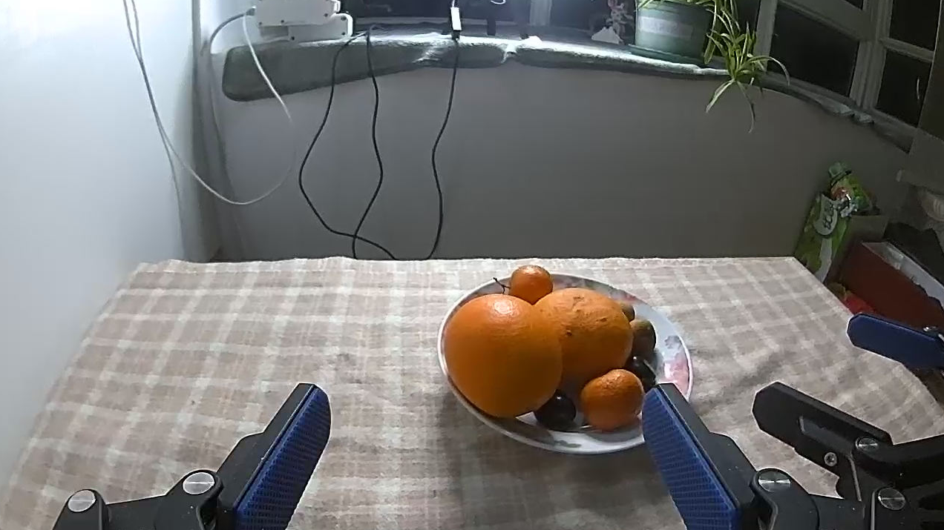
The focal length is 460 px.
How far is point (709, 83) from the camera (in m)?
0.662
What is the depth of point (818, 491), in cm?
22.1
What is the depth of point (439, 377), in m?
0.317
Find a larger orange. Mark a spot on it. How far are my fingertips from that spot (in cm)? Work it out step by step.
Where the fingertips would meet: at (486, 383), depth ~ 13.1 cm
Larger orange: at (501, 349), depth ~ 23.3 cm
Forward = object depth - fingertip depth = 23.3 - 13.1 = 10.2 cm
Right of the fingertips ~ 0.8 cm
Down from the fingertips ~ 0.9 cm
Total distance = sqrt(forward**2 + right**2 + down**2) = sqrt(10.2**2 + 0.8**2 + 0.9**2) = 10.3 cm
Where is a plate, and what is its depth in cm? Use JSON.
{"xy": [670, 359], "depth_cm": 30.6}
